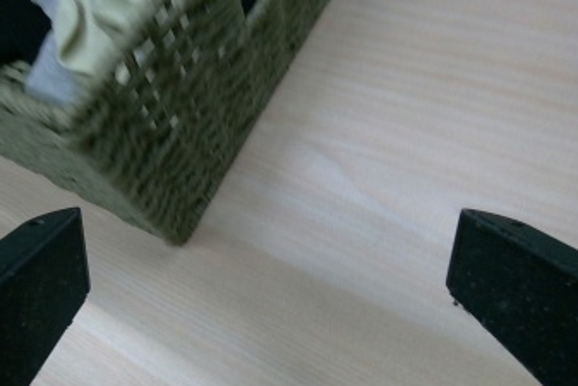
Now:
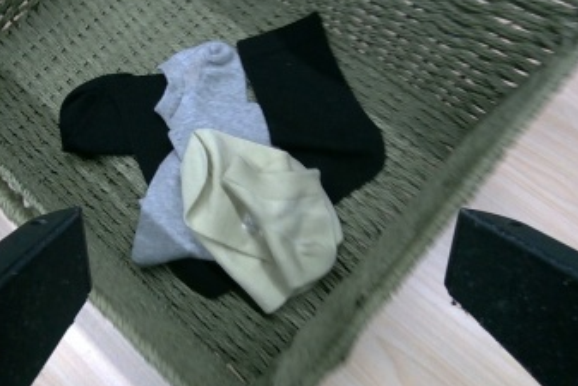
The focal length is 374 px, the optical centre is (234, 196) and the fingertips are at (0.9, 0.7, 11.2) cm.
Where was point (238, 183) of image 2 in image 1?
[107, 8]
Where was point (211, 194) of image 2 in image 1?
[87, 36]
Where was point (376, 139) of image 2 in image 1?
out of view
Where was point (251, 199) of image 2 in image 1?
[123, 18]
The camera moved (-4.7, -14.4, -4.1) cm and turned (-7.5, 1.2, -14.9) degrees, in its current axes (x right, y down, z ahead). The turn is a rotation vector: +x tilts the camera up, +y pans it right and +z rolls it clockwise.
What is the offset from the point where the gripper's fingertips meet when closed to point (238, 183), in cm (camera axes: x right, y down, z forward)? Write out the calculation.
Match in image 1: (107, 8)
Lens distortion: small
Without the rotation = (107, 8) rotated by (7.5, -1.2, 14.9) degrees = (151, -90)
Disparity in y = -90 − 183 = -273 px
Pixels from centre = -90 − 196 = -286 px
Depth = (focal length × move down − pixels from centre × move ahead) / disparity = (374 × (-14.4) − (-286) × (-4.1)) / (-273) = (-5385.6 − 1172.6) / (-273) = -6558.2 / (-273) = 24.0 cm
Right of the camera = (x − centre x) × depth / focal length = (238 − 234) × 24.0 / 374 = 0.3 cm
Down from the camera = (y − centre y) × depth / focal length = (183 − 196) × 24.0 / 374 = -0.8 cm
From the fingertips = (right, down, depth) − fingertips = (0.3, -0.8, 24.0) − (0.9, 0.7, 11.2) = (-0.6, -1.5, 12.8) cm
Between the fingers? no
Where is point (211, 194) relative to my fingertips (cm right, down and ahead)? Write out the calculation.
Match in image 1: (87, 36)
Lens distortion: small
Without the rotation = (87, 36) rotated by (7.5, -1.2, 14.9) degrees = (123, -64)
Disparity in y = -64 − 194 = -258 px
Pixels from centre = -64 − 196 = -260 px
Depth = (focal length × move down − pixels from centre × move ahead) / disparity = (374 × (-14.4) − (-260) × (-4.1)) / (-258) = (-5385.6 − 1066) / (-258) = -6451.6 / (-258) = 25.0 cm
Right of the camera = (x − centre x) × depth / focal length = (211 − 234) × 25.0 / 374 = -1.5 cm
Down from the camera = (y − centre y) × depth / focal length = (194 − 196) × 25.0 / 374 = -0.1 cm
From the fingertips = (right, down, depth) − fingertips = (-1.5, -0.1, 25.0) − (0.9, 0.7, 11.2) = (-2.4, -0.8, 13.8) cm
Between the fingers? no
